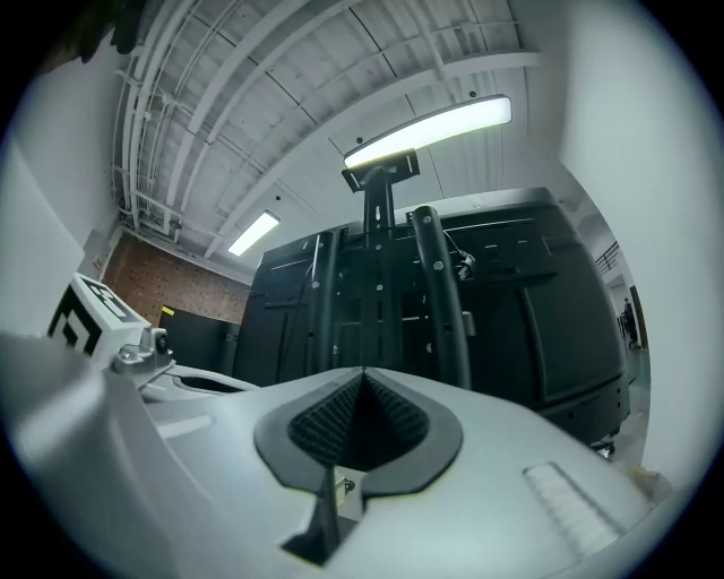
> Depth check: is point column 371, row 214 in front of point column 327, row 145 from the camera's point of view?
yep
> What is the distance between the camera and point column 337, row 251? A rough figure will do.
Approximately 35 cm.
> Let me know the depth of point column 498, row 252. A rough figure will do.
Its depth is about 25 cm.
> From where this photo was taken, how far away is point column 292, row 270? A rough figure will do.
The camera is 42 cm from point column 292, row 270.
